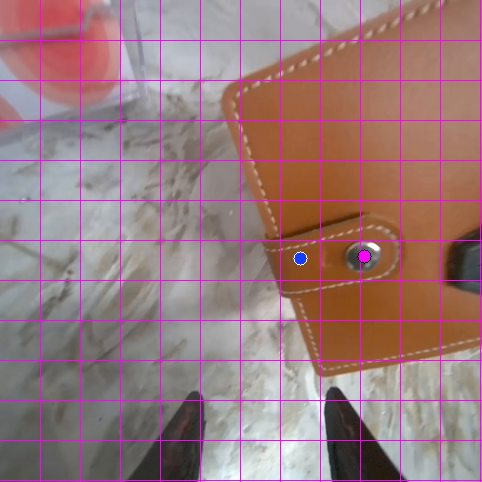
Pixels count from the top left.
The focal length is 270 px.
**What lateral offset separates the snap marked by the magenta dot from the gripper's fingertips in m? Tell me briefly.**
That's 0.031 m to the right.

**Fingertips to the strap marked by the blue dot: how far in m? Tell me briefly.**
I'd put it at 0.052 m.

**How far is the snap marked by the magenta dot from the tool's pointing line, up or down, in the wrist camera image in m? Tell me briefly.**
Nudge it 0.050 m up.

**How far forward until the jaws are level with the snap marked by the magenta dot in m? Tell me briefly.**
About 0.011 m.

